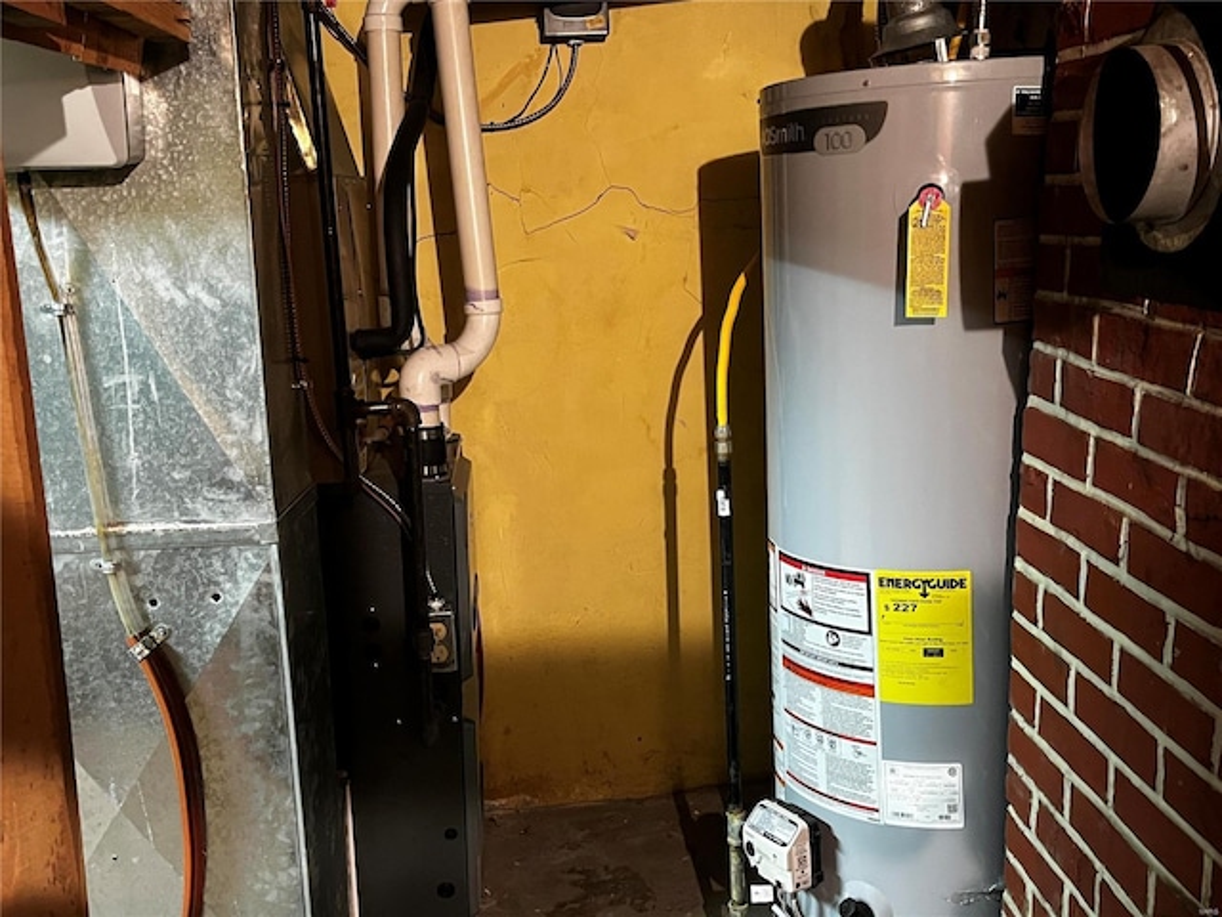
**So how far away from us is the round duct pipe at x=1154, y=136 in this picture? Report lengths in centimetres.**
Somewhere near 189.4 centimetres.

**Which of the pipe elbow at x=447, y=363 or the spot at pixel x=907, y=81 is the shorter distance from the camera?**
Closer: the spot at pixel x=907, y=81

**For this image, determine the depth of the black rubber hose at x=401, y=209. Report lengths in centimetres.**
That's 263.6 centimetres.

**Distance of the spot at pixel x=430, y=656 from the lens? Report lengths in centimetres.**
Depth: 254.1 centimetres.

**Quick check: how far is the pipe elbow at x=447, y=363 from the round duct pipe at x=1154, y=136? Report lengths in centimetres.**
roughly 118.8 centimetres

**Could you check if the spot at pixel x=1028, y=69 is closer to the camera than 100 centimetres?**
Nope

